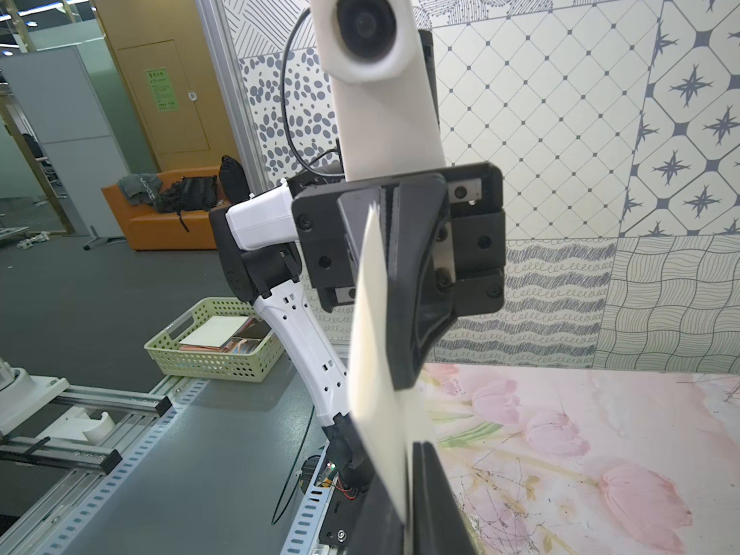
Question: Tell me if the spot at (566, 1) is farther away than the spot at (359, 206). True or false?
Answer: true

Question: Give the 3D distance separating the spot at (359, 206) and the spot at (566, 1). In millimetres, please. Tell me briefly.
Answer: Approximately 547 mm.

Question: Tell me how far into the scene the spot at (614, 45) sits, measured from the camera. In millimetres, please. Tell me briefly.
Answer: Depth: 453 mm.

